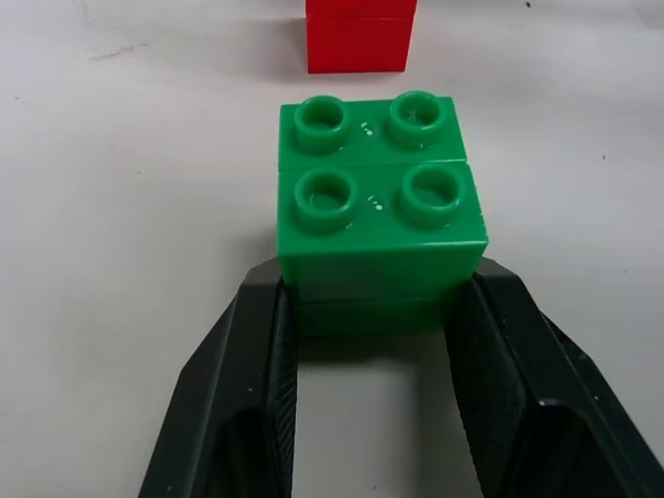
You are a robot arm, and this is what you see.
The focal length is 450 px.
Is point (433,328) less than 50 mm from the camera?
Nope
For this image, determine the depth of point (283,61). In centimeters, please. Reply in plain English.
Looking through the camera, point (283,61) is about 13.9 cm away.
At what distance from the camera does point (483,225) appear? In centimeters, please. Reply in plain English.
Point (483,225) is at a depth of 7.2 cm.
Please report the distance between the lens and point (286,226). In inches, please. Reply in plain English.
The estimated depth of point (286,226) from the camera is 2.9 in.
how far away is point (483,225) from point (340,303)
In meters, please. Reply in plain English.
distance from point (340,303) to point (483,225) is roughly 0.031 m
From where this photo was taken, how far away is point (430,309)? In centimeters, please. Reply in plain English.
The z-distance from the camera to point (430,309) is 9.0 cm.
